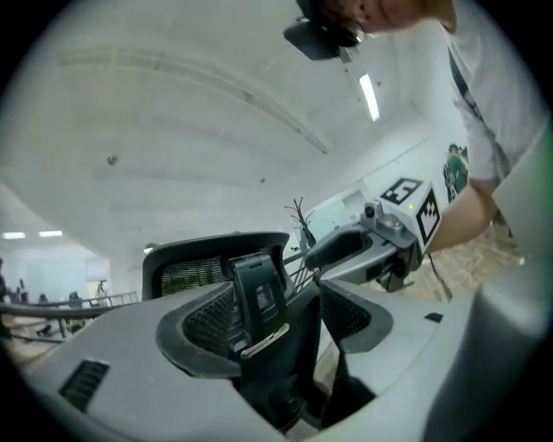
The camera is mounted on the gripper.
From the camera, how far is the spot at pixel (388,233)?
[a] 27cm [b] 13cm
[b] 13cm
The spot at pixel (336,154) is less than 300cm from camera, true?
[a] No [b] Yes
[a] No
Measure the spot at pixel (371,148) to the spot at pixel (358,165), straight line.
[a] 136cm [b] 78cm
[b] 78cm
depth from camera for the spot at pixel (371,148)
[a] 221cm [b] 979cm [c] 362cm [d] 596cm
[c] 362cm
